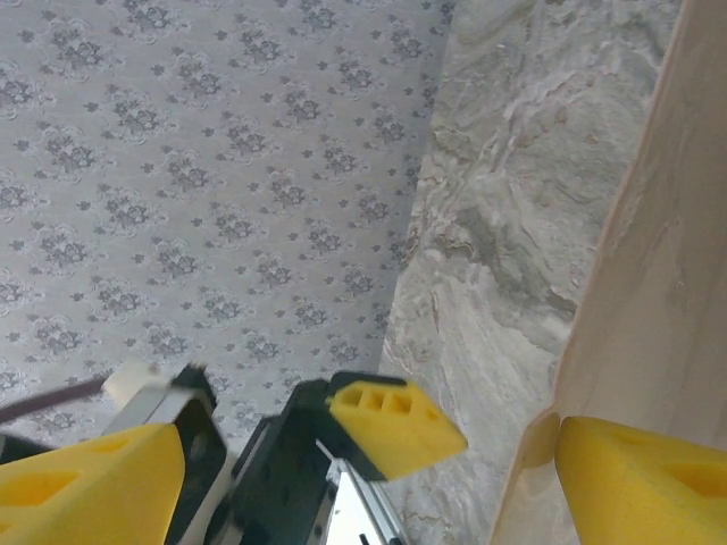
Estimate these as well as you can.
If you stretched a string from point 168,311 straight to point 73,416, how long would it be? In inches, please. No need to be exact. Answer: Roughly 7 inches.
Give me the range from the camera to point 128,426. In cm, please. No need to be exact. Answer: Roughly 15 centimetres.
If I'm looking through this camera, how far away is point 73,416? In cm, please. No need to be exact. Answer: Roughly 59 centimetres.
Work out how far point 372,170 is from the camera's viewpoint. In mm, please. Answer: Roughly 645 millimetres.
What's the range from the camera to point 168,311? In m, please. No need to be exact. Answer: Roughly 0.60 metres.
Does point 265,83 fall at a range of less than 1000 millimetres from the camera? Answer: Yes.
